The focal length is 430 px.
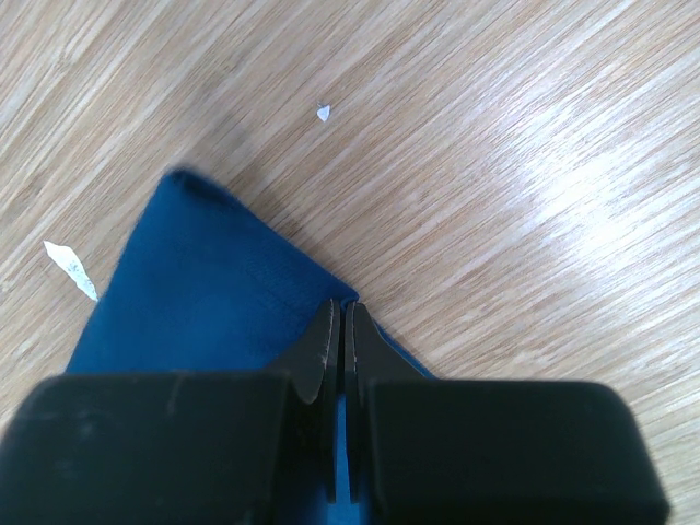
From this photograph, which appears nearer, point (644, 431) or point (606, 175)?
point (606, 175)

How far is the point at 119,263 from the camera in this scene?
160 millimetres

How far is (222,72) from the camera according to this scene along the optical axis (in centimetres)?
13.4

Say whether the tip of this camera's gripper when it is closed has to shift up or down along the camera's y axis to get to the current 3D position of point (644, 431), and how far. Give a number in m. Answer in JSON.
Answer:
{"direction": "down", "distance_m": 0.043}

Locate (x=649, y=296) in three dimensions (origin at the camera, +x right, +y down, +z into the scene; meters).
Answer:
(0.096, 0.011, 0.137)

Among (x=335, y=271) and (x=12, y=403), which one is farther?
(x=12, y=403)

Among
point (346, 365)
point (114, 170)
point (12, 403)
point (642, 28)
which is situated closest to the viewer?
point (346, 365)

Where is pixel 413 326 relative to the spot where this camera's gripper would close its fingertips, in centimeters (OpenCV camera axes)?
(2.5, 0.5, 0.3)

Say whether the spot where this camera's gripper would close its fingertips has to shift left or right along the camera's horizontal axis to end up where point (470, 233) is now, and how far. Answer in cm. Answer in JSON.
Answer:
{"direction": "right", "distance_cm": 4.2}

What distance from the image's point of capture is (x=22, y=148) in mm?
153

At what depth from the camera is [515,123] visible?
0.126 meters

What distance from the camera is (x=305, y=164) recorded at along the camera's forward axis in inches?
5.51

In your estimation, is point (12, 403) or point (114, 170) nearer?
point (114, 170)

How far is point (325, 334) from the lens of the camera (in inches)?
4.28

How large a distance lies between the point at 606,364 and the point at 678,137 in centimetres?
7.6

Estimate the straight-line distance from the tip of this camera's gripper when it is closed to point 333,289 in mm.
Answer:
9

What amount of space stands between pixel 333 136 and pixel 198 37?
0.052 metres

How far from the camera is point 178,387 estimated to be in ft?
0.112

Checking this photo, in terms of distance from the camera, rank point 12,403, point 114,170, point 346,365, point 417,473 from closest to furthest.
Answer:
point 417,473 < point 346,365 < point 114,170 < point 12,403

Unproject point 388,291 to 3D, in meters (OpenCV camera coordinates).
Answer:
(0.013, 0.010, 0.150)

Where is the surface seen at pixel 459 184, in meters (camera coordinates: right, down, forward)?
(0.034, -0.024, 0.135)

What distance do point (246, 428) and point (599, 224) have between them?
0.133 meters

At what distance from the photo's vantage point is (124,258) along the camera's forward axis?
0.159 m

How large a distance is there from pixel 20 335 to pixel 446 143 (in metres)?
0.191

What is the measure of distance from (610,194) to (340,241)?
0.280ft

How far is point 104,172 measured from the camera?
152mm

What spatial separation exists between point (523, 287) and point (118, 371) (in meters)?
0.162
